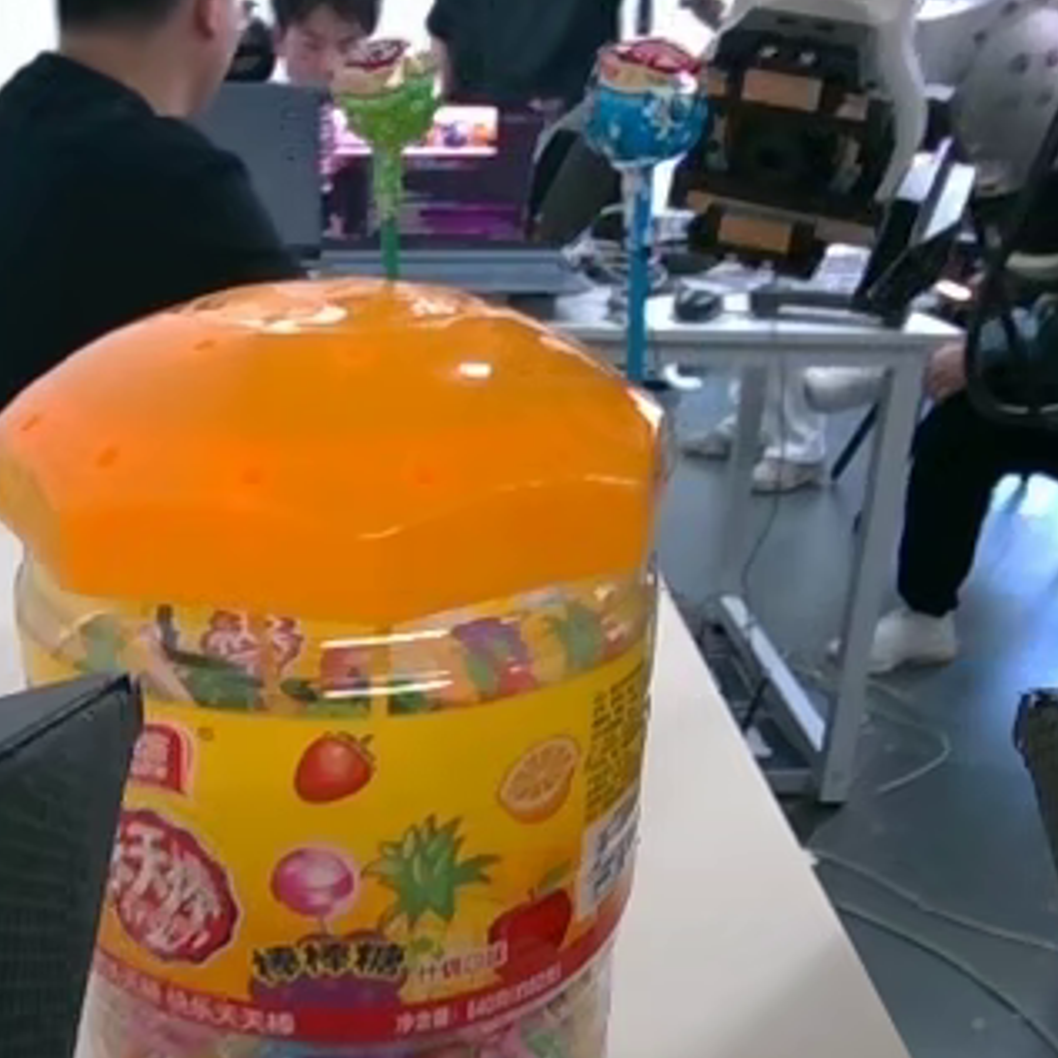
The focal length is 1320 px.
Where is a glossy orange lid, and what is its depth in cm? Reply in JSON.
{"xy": [318, 448], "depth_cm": 22.4}
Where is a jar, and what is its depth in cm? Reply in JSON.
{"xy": [342, 508], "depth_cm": 22.1}
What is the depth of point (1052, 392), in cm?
45.5
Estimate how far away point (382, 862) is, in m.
0.227
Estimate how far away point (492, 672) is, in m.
0.224
